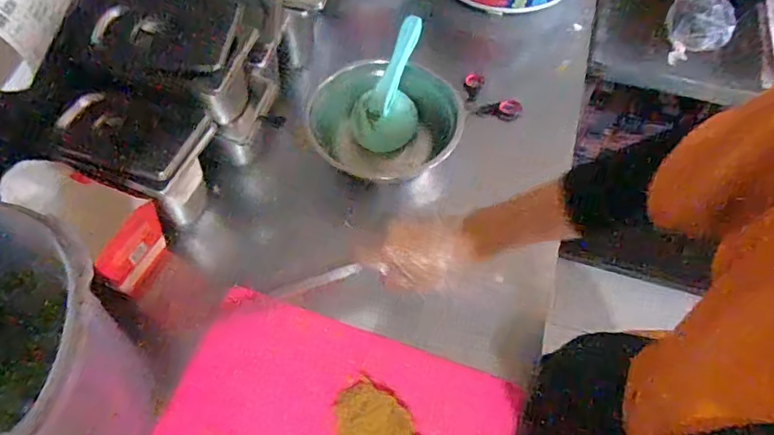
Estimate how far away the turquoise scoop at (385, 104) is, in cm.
75.3
